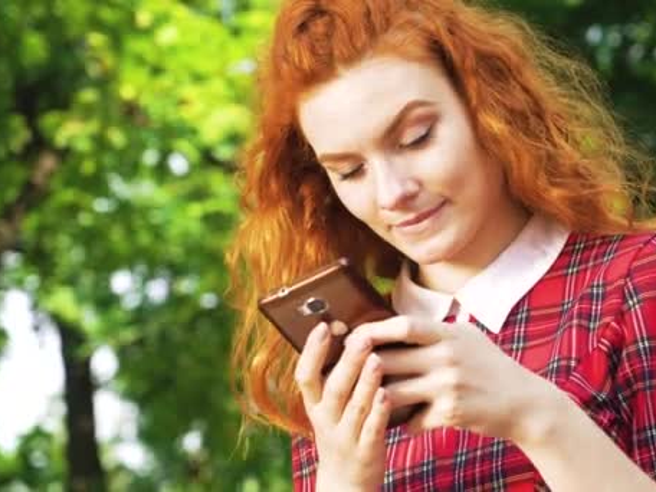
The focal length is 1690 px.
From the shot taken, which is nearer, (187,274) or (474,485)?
(474,485)

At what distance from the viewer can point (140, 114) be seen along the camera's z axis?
10439mm

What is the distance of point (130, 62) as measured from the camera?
31.8ft

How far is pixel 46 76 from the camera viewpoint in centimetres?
1025

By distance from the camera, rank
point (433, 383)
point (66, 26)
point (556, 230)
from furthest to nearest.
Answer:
point (66, 26) → point (556, 230) → point (433, 383)

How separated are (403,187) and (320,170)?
1.12 ft

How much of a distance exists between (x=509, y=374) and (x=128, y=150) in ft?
26.6

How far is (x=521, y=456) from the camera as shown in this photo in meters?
2.04

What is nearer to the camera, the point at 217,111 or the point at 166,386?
the point at 217,111

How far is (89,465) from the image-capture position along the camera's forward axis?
48.1 ft

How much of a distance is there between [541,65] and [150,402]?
9.62 metres

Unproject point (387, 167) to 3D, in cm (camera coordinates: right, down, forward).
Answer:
(7, -9, 202)

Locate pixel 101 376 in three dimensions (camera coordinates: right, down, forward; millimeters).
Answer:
(-2093, 1203, 15638)

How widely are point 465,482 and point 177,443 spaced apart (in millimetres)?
10180

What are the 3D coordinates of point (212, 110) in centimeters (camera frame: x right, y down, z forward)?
(-65, -76, 944)

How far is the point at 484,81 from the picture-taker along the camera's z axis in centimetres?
210

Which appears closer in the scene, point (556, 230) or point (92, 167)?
point (556, 230)

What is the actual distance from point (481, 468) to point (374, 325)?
0.36 m

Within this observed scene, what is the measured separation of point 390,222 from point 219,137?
291 inches

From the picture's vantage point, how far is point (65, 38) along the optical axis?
30.4 feet

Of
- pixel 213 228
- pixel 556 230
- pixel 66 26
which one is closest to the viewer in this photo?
pixel 556 230

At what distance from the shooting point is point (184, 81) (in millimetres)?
9549

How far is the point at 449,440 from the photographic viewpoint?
2146 millimetres
